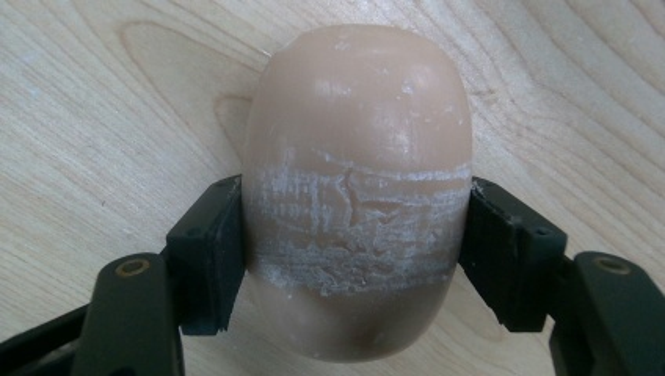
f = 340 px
Query: what is distance of the spot at (x=606, y=151) to the camera
Result: approx. 10.5 centimetres
Query: what's the real distance the spot at (x=337, y=63) to the spot at (x=389, y=207)
Result: approx. 3.2 centimetres
Query: Camera distance of the spot at (x=486, y=321)?
Result: approx. 12.1 centimetres
Query: Estimate the distance from the camera to the spot at (x=209, y=254).
Result: approx. 6.6 centimetres
Query: I want the depth gap: how far behind the spot at (x=389, y=207) is the spot at (x=83, y=148)?
Result: approx. 2.4 centimetres
Query: Between the spot at (x=306, y=339) and the spot at (x=606, y=151), how far is it?
Result: approx. 10.5 centimetres
Query: Please report the distance between the lens and the spot at (x=337, y=63).
Result: approx. 7.0 centimetres
